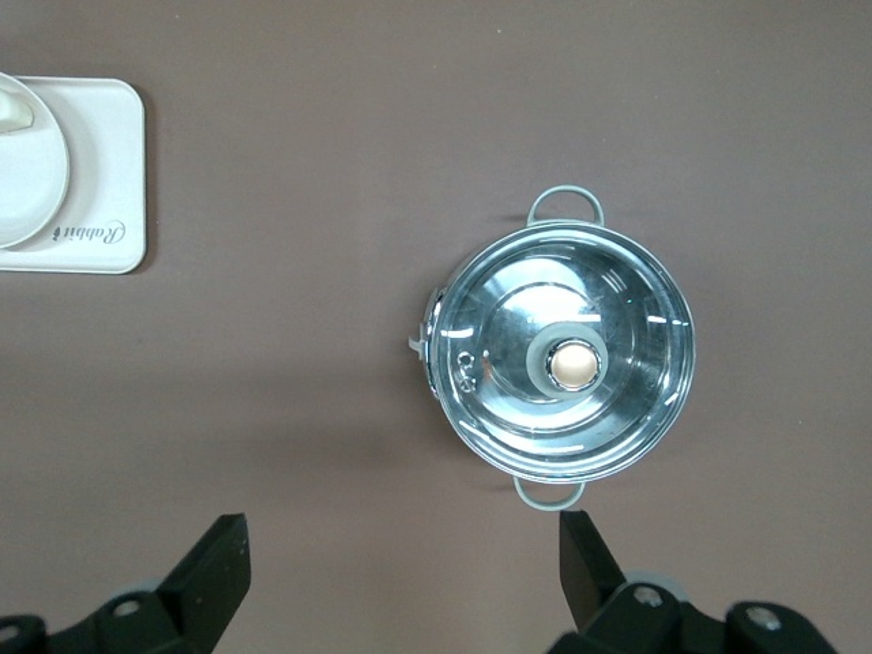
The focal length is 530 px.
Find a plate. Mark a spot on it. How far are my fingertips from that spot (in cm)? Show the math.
Where the fingertips would meet: pixel (404, 521), depth ≈ 16.4 cm
Plate: pixel (27, 179), depth ≈ 61.3 cm
Forward = object depth - fingertip depth = 61.3 - 16.4 = 44.9 cm
Right of the fingertips ≈ -47.2 cm
Down from the fingertips ≈ -23.6 cm
Straight-line distance = √(forward² + right² + down²) = √(44.9² + (-47.2)² + (-23.6)²) = 69.3 cm
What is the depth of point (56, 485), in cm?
64.8
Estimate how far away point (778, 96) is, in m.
0.58
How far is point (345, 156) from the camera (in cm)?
60.4
